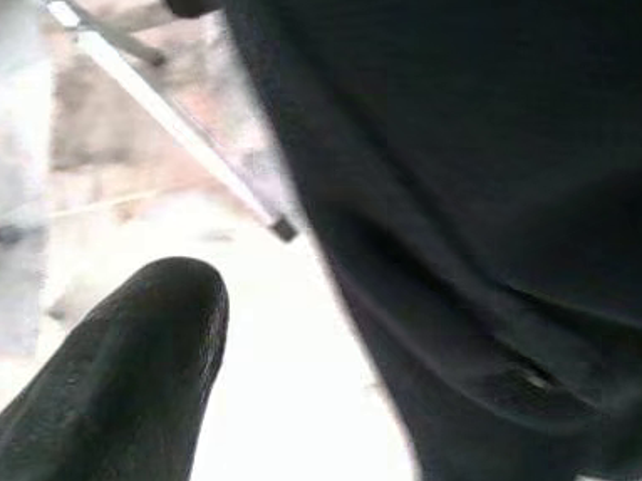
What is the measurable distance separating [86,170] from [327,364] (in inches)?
21.53

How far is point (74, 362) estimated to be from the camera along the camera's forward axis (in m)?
0.072

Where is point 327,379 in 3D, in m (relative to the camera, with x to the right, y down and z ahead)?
(0.010, 0.168, 0.829)

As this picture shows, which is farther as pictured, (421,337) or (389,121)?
(421,337)

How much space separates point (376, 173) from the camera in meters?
0.079

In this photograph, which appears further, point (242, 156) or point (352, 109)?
point (242, 156)

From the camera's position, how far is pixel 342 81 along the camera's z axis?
2.78 inches

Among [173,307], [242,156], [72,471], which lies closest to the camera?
[72,471]

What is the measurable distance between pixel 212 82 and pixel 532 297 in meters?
1.056

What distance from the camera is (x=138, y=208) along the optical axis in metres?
1.048

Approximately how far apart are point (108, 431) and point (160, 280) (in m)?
0.028

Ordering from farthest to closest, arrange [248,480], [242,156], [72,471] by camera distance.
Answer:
[242,156], [248,480], [72,471]

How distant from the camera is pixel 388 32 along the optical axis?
2.58 inches

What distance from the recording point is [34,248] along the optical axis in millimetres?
1104

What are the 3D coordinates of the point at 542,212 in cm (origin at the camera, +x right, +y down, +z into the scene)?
(2.8, -0.4, 8.4)

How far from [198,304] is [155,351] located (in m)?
0.014

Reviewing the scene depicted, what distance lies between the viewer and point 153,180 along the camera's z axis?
3.473ft

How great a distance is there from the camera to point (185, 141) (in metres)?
0.869

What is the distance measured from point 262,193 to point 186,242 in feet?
0.417

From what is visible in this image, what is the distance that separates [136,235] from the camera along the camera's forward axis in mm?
1028

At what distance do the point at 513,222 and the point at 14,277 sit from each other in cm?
112.6

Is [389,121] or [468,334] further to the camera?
[468,334]

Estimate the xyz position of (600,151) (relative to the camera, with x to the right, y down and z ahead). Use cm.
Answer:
(3.3, -1.0, 7.6)
